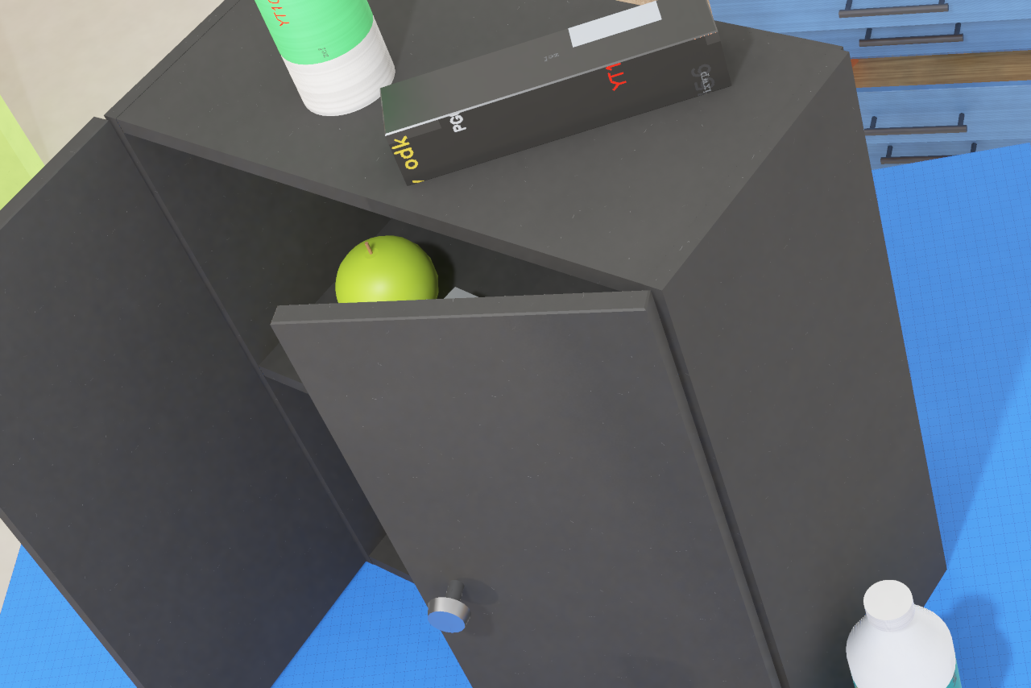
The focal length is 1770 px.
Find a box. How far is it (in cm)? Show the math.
Pixel: (552, 87)
Edge pixels: (386, 138), (719, 35)
Apparent size = sqrt((719 - 386)^2 + (138 - 35)^2) = 349 px
Actual size: about 19.0 cm
Distance = focal length * actual size / apparent size = 1770 * 19.0 / 349 = 96.4 cm
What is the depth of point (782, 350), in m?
1.007
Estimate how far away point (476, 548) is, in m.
1.079
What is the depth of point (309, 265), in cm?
131.0
